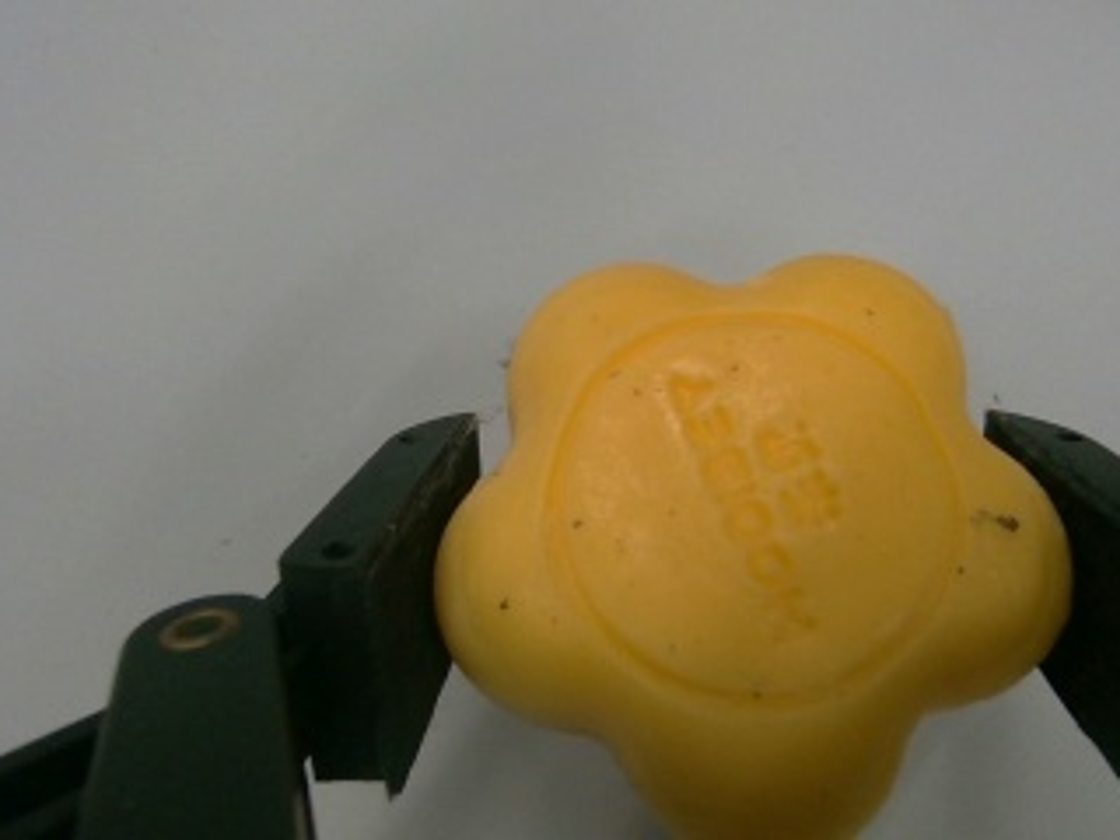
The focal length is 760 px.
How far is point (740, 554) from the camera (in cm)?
6.5
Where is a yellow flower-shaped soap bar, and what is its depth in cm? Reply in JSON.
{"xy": [754, 568], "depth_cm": 6.4}
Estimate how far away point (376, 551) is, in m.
0.07
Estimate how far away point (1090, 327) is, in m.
0.13
